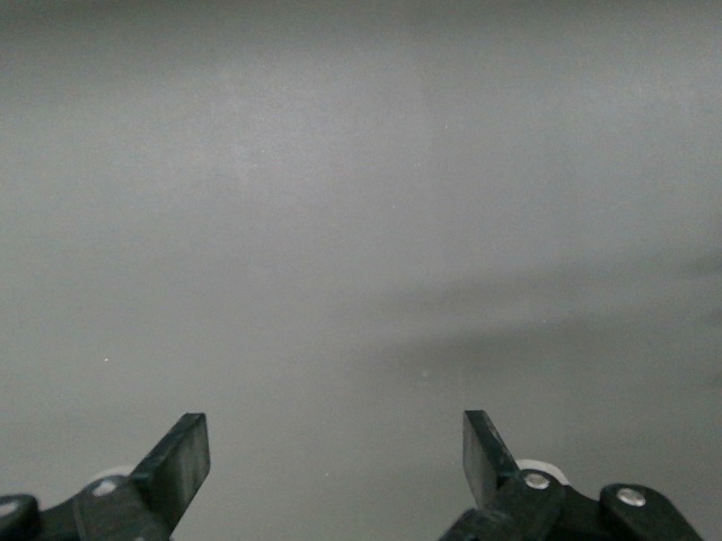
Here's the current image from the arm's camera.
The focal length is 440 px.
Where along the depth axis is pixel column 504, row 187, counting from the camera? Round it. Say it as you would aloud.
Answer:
fifty centimetres
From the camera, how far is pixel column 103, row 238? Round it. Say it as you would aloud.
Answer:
fifty-one centimetres
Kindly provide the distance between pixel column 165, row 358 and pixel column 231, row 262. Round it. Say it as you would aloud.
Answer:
fifteen centimetres
